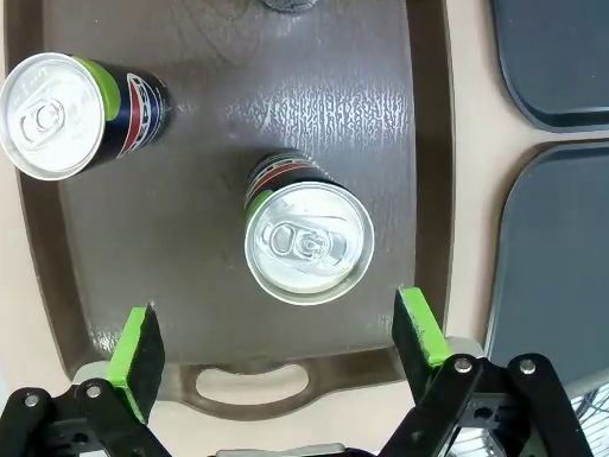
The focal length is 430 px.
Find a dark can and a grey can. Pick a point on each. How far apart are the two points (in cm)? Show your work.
Dark can: pixel (73, 113), depth ≈ 15.6 cm
Grey can: pixel (310, 236), depth ≈ 16.5 cm
Gap in the image plane ≈ 10.5 cm
Depth gap = 16.5 - 15.6 = 0.9 cm
Distance = sqrt(gap in the image plane^2 + depth gap^2) = sqrt(10.5^2 + 0.9^2) = 10.5 cm
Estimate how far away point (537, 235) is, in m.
0.297
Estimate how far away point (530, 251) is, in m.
0.300
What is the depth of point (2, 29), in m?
0.231
